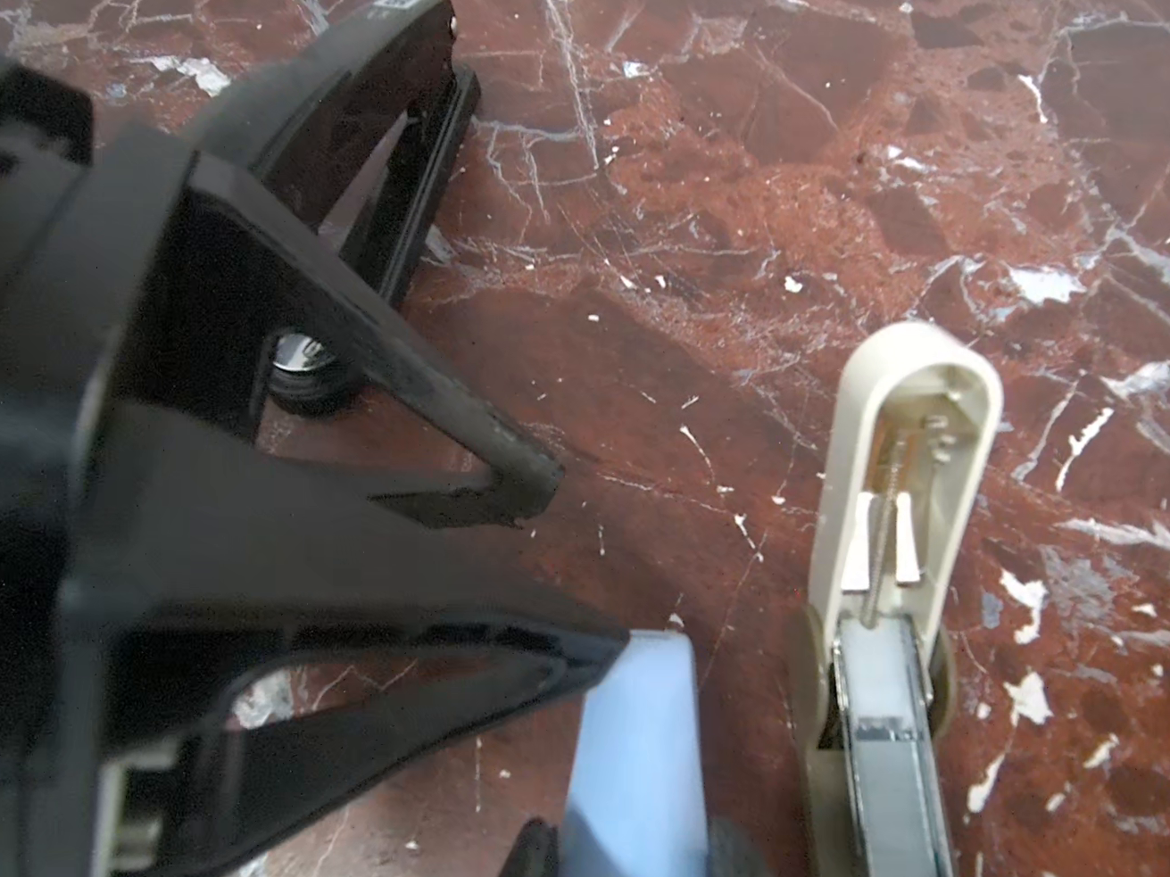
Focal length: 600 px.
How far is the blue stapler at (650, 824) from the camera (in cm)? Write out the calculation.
Actual span: about 2.3 cm
Opposite edges: (562, 824), (706, 824)
Span in the image = 706 - 562 = 144 px
Distance from the camera = focal length * actual span / span in the image = 600 * 2.3 / 144 = 9.6 cm
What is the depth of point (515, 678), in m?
0.10
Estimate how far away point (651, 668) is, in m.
0.11
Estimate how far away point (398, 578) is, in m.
0.07
